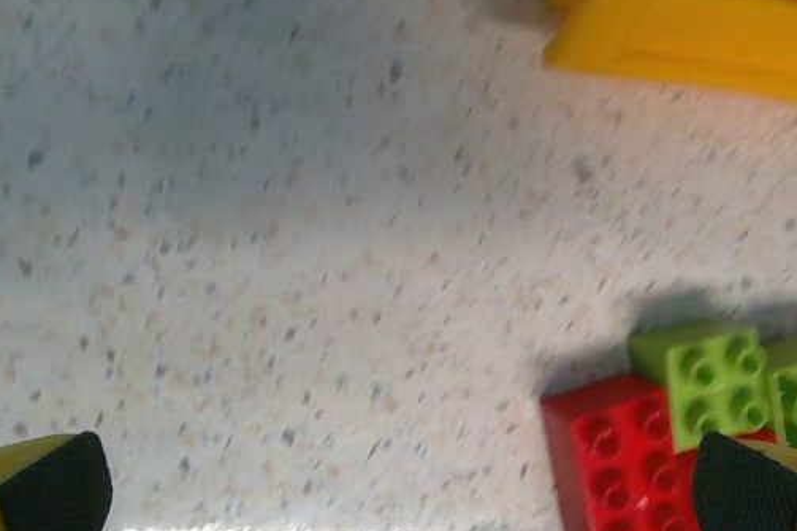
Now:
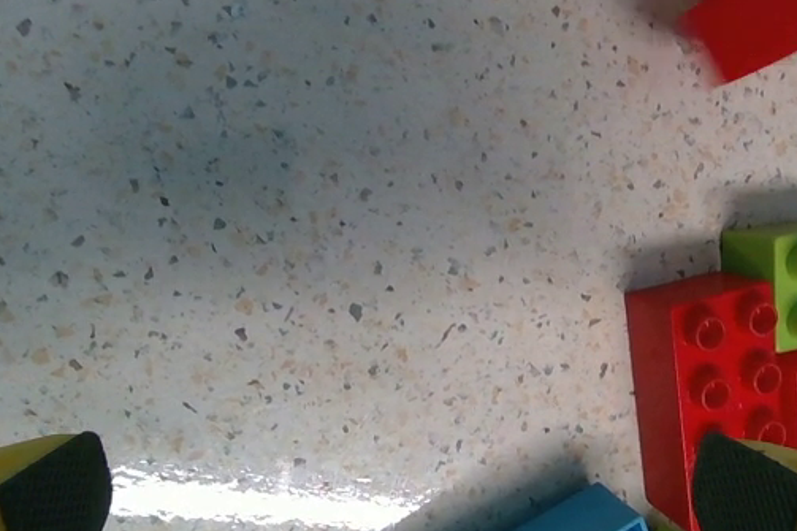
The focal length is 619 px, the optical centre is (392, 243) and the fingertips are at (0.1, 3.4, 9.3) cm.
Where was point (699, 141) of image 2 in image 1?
[601, 257]
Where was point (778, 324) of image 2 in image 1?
[674, 427]
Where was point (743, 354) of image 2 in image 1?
[643, 457]
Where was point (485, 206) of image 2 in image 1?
[401, 337]
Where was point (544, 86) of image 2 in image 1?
[449, 226]
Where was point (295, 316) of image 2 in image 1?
[234, 443]
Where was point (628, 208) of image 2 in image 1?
[537, 323]
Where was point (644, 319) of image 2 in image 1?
[558, 422]
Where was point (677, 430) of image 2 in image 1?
[586, 529]
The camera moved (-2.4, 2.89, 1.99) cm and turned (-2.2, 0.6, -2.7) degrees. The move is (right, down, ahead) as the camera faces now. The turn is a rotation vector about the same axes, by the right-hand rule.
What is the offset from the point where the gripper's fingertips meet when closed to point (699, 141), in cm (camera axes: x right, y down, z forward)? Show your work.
Match in image 1: (601, 257)
Lens distortion: small
With the camera's turn undone = (601, 257) rotated by (2.2, -0.6, 2.7) degrees = (593, 243)
Disparity in x = 593 - 699 = -106 px
Pixels from centre = 593 - 392 = 201 px
Depth = (focal length * move right - pixels from centre * move ahead) / disparity = (619 * (-2.4) - 201 * 1.99) / (-106) = (-1485.6 - 399.99) / (-106) = -1885.59 / (-106) = 17.8 cm
Right of the camera = (x - centre x) * depth / focal length = (699 - 392) * 17.8 / 619 = 8.8 cm
Down from the camera = (y - centre y) * depth / focal length = (141 - 243) * 17.8 / 619 = -2.9 cm
Offset = (right, down, depth) - fingertips = (8.8, -2.9, 17.8) - (0.1, 3.4, 9.3) = (8.7, -6.3, 8.5) cm
Is that point where the fingertips would close? no
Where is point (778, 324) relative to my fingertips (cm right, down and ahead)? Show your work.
Match in image 1: (674, 427)
Lens distortion: small
With the camera's turn undone = (674, 427) rotated by (2.2, -0.6, 2.7) degrees = (655, 413)
Disparity in x = 655 - 778 = -123 px
Pixels from centre = 655 - 392 = 263 px
Depth = (focal length * move right - pixels from centre * move ahead) / disparity = (619 * (-2.4) - 263 * 1.99) / (-123) = (-1485.6 - 523.37) / (-123) = -2008.97 / (-123) = 16.3 cm
Right of the camera: about 10.3 cm
Down from the camera: about 2.2 cm
Offset = (right, down, depth) - fingertips = (10.3, 2.2, 16.3) - (0.1, 3.4, 9.3) = (10.2, -1.2, 7.0) cm
Is that point where the fingertips would close? no
